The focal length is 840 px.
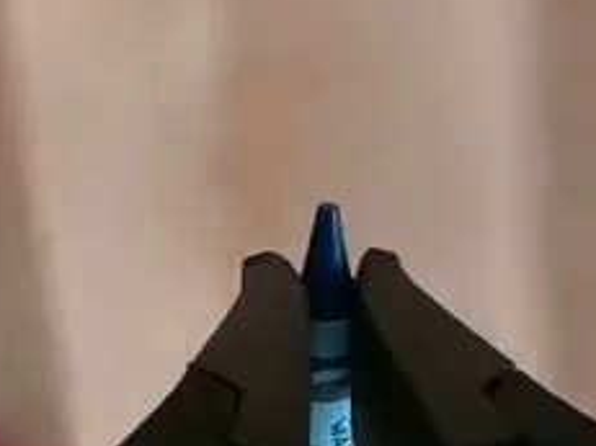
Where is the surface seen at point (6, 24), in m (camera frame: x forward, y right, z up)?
(0.139, -0.050, 0.034)

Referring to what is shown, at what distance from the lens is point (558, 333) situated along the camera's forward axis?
0.159 m

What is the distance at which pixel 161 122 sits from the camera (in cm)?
14.5

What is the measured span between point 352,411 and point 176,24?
0.077 meters

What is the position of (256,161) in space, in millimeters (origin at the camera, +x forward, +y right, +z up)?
(148, -7, 11)

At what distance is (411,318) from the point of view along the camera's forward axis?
87mm

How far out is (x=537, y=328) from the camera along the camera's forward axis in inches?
6.24

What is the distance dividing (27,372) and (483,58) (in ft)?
0.330

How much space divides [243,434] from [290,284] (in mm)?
34

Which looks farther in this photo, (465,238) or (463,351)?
(465,238)

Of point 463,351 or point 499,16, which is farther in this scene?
point 499,16

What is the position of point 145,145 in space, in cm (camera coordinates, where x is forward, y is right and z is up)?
(14.6, -2.7, 1.4)

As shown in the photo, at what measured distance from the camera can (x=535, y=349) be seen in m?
0.159

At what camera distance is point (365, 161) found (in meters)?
0.149

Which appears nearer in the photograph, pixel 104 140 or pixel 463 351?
pixel 463 351

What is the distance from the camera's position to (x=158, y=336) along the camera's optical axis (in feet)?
0.509

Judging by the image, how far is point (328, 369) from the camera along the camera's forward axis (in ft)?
0.247

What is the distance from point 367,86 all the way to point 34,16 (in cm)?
5.9

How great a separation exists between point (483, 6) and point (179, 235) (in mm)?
67

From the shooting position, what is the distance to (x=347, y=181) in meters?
0.149

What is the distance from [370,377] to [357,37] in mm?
75
